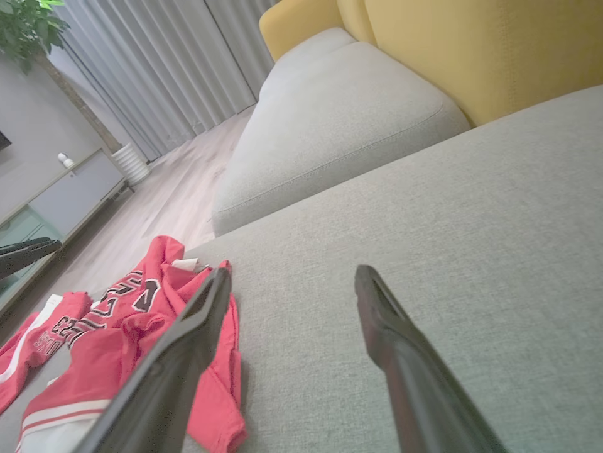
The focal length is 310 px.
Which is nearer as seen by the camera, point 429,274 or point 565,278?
point 565,278

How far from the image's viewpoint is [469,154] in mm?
358

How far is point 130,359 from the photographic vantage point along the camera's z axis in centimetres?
28.9

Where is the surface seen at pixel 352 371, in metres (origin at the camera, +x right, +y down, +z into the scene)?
(0.034, 0.098, 0.204)

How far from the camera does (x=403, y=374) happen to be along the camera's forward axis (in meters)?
0.07

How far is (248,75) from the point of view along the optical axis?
356.9 centimetres

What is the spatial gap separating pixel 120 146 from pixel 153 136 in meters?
0.62

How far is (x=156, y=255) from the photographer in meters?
0.40

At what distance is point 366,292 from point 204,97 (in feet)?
13.29

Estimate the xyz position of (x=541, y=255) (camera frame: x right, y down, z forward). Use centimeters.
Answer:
(16.4, 2.0, 21.4)

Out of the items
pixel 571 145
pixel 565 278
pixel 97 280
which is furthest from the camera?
pixel 97 280

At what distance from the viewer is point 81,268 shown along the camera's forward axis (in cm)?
198.8

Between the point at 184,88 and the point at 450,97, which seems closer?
the point at 450,97

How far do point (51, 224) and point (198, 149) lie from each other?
152.2cm

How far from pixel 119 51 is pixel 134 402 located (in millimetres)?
4315

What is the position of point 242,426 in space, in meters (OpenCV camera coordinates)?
(-0.038, 0.128, 0.187)

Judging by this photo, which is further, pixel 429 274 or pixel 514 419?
pixel 429 274

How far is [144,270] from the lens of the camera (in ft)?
1.25

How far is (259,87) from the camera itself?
3.62 m

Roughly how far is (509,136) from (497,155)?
0.149ft

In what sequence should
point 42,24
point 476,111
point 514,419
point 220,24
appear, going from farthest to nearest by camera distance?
point 220,24, point 42,24, point 476,111, point 514,419

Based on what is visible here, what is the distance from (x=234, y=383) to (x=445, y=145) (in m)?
0.38

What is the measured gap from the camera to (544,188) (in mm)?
262
